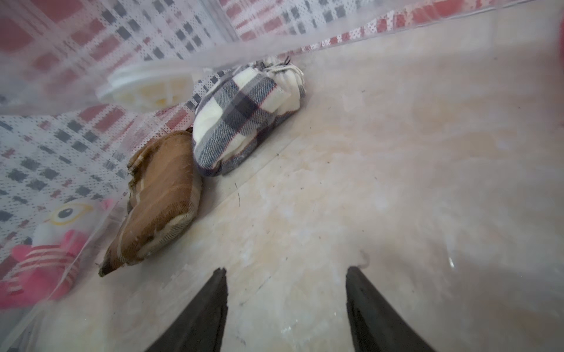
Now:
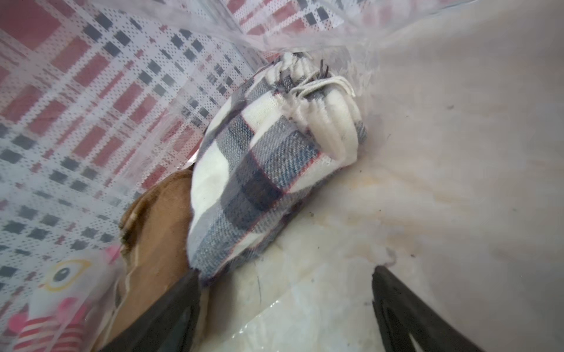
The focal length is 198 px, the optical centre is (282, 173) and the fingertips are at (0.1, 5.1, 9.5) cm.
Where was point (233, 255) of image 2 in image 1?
[226, 151]
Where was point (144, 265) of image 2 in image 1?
[151, 184]
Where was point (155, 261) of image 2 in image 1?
[162, 182]
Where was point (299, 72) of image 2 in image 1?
[268, 61]
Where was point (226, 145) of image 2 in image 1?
[221, 98]
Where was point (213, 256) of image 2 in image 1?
[214, 149]
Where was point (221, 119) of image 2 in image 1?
[217, 86]
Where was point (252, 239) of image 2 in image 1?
[238, 141]
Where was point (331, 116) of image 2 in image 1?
[285, 79]
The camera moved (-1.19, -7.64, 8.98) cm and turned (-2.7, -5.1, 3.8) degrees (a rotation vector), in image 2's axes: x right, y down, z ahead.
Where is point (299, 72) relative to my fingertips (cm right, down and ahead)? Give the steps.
In image 1: (268, 61)
Lens distortion: small, but non-square pixels can throw off triangulation
Estimated depth: about 20.9 cm
Right of the camera: about 1.7 cm
Down from the camera: about -10.0 cm
From the fingertips = (right, down, depth) - fingertips = (1.7, -10.0, 20.9) - (0.1, 5.1, 9.5) = (1.6, -15.1, 11.4) cm
Between the fingers? no
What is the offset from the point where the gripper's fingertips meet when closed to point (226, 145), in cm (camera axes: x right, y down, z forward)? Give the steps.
In image 1: (221, 98)
Lens distortion: small, but non-square pixels can throw off triangulation
Estimated depth: about 20.3 cm
Right of the camera: about -5.8 cm
Down from the camera: about -2.7 cm
From the fingertips = (right, down, depth) - fingertips = (-5.8, -2.7, 20.3) - (0.1, 5.1, 9.5) = (-5.9, -7.8, 10.8) cm
Between the fingers? no
